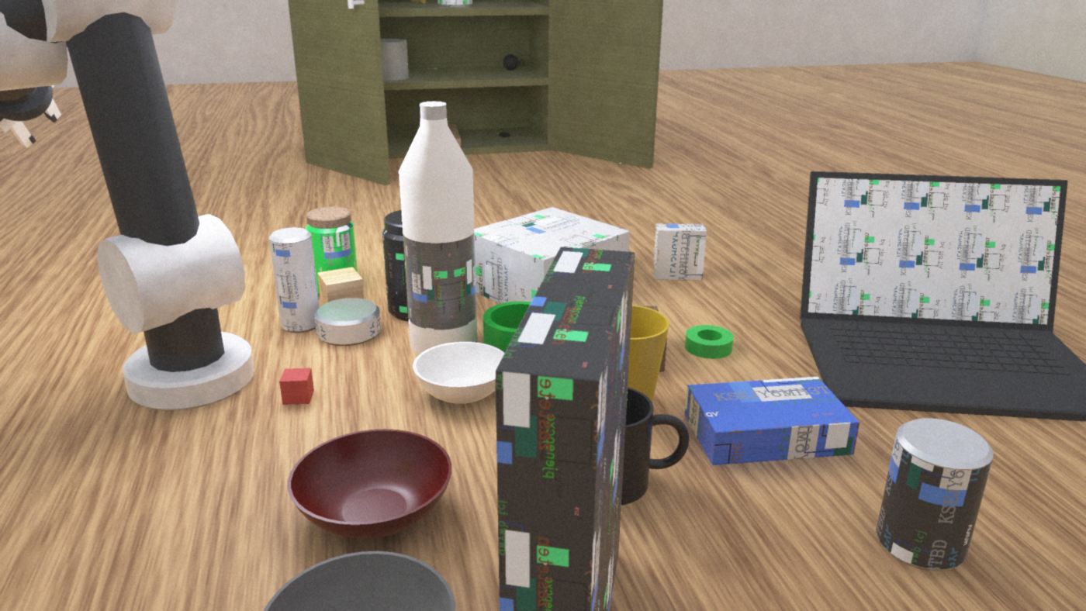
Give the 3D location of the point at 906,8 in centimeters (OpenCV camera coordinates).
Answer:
(154.9, -126.8, 353.9)

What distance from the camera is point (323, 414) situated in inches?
36.54

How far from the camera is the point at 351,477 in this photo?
2.633 feet

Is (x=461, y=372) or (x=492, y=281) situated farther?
(x=492, y=281)

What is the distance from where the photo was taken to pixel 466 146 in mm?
2057

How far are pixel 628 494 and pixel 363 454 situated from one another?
261 mm

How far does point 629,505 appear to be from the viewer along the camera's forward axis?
30.83 inches

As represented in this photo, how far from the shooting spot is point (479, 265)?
1.221 m

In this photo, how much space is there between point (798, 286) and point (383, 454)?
2.434 ft

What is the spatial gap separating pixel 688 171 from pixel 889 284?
2.763ft

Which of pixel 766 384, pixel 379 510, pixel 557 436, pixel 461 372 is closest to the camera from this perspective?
pixel 557 436

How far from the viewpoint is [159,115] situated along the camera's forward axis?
2.869ft

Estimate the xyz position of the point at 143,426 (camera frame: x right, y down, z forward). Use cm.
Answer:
(-43.5, 13.1, 90.4)

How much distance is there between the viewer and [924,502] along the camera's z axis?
0.679 metres

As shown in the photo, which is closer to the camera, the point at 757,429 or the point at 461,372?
the point at 757,429

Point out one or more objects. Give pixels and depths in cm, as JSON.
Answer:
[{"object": "bowl", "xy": [458, 371], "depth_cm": 100.3}]

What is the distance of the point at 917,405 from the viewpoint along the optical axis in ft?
3.079

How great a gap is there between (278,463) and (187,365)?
0.193 m
